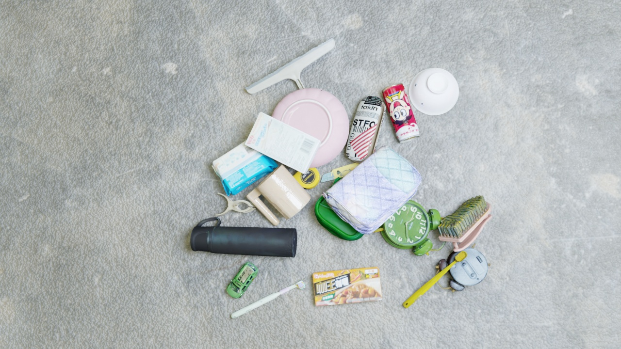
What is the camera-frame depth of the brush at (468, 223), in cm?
98.8
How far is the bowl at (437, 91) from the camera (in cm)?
104.5
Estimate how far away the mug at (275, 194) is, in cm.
103.8
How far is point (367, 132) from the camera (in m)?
1.026
